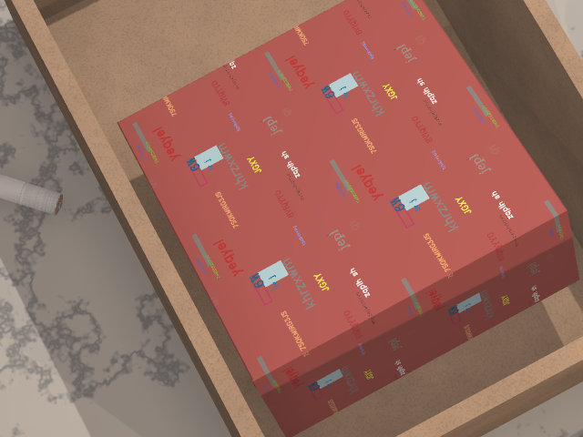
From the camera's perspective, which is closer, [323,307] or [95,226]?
[323,307]

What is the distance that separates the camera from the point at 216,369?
0.931 metres

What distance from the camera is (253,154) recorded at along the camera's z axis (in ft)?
3.351

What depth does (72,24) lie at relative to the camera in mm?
1154

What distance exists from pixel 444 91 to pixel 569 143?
0.268 ft

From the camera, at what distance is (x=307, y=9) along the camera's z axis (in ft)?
3.793

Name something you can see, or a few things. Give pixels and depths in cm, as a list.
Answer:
- battery (30, 195): 111.5 cm

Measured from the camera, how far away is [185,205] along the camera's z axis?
1.015m

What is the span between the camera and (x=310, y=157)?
39.84 inches

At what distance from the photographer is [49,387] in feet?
3.608

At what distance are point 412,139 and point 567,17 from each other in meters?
0.210

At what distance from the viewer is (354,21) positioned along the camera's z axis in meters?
1.051

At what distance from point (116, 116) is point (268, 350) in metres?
0.248

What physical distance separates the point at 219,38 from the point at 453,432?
0.336 meters

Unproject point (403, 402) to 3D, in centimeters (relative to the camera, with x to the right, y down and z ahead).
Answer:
(6.9, 11.4, 109.4)

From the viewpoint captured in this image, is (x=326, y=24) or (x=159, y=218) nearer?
(x=326, y=24)

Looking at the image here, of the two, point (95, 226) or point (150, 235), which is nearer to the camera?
point (150, 235)

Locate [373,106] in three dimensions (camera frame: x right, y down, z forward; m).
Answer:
(0.047, -0.065, 1.019)
